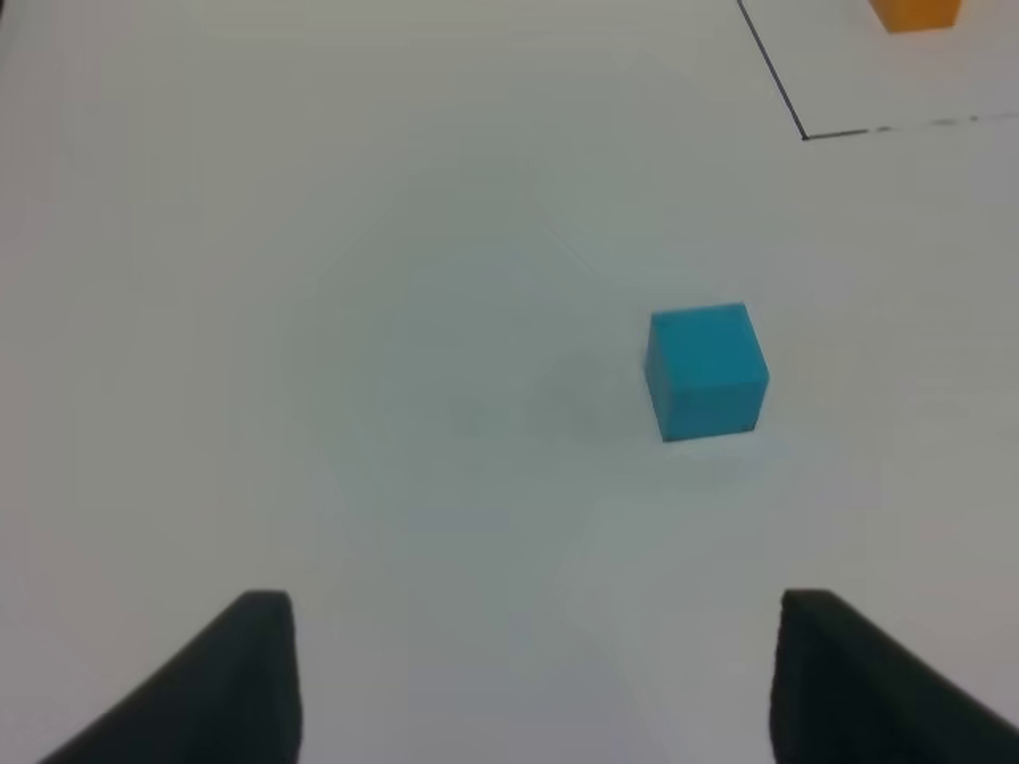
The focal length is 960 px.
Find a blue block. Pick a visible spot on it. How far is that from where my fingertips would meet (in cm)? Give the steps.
Where the fingertips would meet: pixel (544, 623), depth ≈ 12.4 cm
Blue block: pixel (706, 370), depth ≈ 39.1 cm
Forward = object depth − fingertip depth = 39.1 − 12.4 = 26.7 cm
Right of the fingertips ≈ 7.3 cm
Down from the fingertips ≈ -3.8 cm
Distance = √(forward² + right² + down²) = √(26.7² + 7.3² + (-3.8)²) = 27.9 cm
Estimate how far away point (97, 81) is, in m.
0.579
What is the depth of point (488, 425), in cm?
42.8
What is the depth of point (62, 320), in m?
0.473
